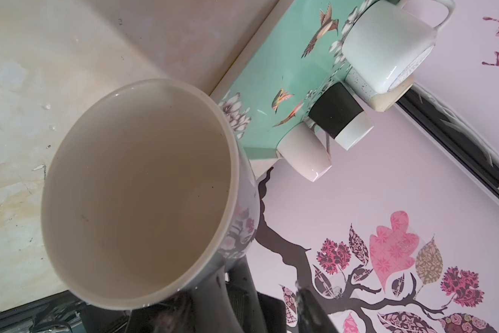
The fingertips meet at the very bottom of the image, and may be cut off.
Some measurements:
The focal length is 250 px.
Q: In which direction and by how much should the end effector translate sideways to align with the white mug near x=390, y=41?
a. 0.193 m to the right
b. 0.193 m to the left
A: a
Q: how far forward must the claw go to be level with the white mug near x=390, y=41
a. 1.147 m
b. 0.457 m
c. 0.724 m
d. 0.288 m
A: d
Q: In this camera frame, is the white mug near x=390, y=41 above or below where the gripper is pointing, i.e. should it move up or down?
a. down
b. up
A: b
